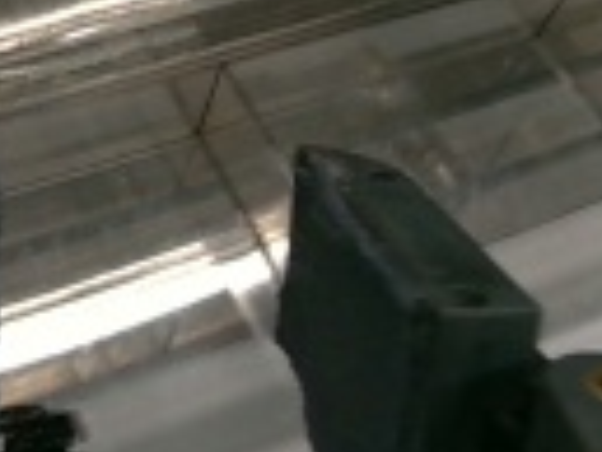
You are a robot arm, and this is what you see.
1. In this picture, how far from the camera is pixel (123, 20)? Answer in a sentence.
In this image, the depth of pixel (123, 20) is roughly 136 mm.
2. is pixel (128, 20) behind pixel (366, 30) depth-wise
Nope.
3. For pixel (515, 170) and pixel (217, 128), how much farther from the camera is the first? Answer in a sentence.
Seen from the camera, pixel (515, 170) lies further off than pixel (217, 128) by about 67 mm.
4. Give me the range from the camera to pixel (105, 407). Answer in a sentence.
The depth of pixel (105, 407) is 210 mm.
